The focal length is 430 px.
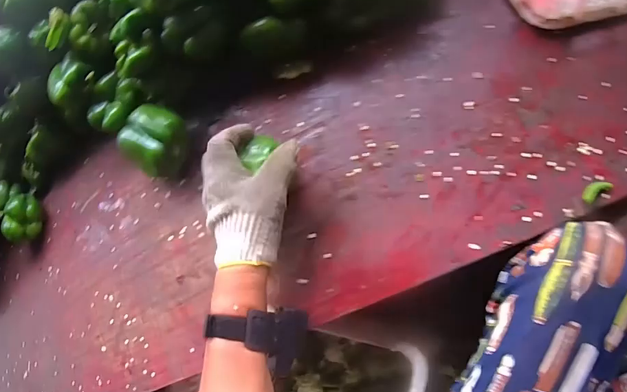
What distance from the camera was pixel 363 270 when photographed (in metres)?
0.427

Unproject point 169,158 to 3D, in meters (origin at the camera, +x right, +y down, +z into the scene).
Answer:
(-0.175, -0.049, 0.491)

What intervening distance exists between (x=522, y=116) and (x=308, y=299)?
30.1 cm

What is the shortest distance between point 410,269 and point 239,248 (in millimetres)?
169

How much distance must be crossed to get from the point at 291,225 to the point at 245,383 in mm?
186

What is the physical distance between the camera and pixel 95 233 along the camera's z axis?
1.862ft

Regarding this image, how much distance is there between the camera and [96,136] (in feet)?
1.959

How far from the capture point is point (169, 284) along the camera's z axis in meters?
0.502

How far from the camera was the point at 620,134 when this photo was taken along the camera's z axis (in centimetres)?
36.9

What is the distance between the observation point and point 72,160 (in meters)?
0.609

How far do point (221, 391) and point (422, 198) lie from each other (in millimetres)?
270

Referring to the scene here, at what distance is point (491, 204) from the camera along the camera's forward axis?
1.316 ft

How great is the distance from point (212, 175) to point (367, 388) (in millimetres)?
457

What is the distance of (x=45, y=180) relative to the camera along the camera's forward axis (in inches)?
24.52

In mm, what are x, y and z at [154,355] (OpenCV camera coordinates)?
(-212, 191, 489)

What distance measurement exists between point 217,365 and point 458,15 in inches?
18.16

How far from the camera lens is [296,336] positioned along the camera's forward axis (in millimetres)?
403

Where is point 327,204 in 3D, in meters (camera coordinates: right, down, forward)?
(0.015, 0.009, 0.459)
